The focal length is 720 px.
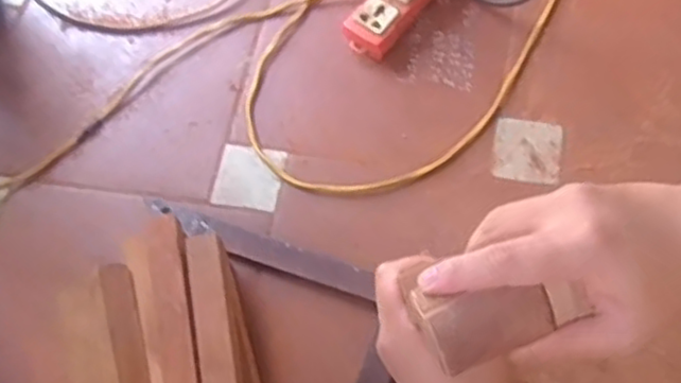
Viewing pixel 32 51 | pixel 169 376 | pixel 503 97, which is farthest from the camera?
pixel 32 51

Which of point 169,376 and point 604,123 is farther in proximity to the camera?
point 604,123

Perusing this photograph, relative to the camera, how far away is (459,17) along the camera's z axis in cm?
89.7

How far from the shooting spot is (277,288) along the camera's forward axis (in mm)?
762

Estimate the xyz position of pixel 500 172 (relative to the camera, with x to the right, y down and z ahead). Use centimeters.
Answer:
(18.1, -2.0, 80.0)

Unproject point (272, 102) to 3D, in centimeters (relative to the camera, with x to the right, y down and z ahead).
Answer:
(-7.8, -10.4, 87.7)

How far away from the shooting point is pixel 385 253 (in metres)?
0.78

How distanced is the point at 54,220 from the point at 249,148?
22.9 cm

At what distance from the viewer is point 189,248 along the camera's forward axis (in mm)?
729

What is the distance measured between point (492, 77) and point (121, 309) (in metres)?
0.48

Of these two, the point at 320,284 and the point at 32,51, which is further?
the point at 32,51

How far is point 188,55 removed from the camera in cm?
91.6

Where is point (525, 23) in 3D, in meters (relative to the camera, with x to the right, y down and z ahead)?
(0.228, -0.203, 0.876)

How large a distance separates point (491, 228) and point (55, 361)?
542 millimetres

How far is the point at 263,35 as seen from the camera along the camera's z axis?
917mm

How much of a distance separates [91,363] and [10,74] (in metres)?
0.40

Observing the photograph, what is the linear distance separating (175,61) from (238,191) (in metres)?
0.20

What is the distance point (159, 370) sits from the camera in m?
0.69

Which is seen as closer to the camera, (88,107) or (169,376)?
(169,376)

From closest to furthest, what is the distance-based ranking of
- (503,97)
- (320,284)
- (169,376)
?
(169,376) → (320,284) → (503,97)

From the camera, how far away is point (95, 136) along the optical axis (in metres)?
0.88

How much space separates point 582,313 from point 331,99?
0.55 meters

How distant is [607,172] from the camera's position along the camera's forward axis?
79.1 centimetres
